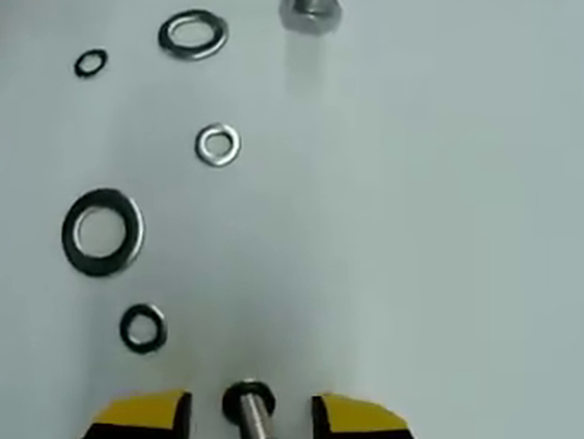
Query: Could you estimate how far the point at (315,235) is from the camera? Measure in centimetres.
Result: around 14.7 cm
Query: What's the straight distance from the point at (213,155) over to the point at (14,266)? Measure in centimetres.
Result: around 10.0 cm
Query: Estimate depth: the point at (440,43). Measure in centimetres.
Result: around 19.4 cm
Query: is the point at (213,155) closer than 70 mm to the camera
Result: no
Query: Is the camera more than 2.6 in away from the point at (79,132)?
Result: yes
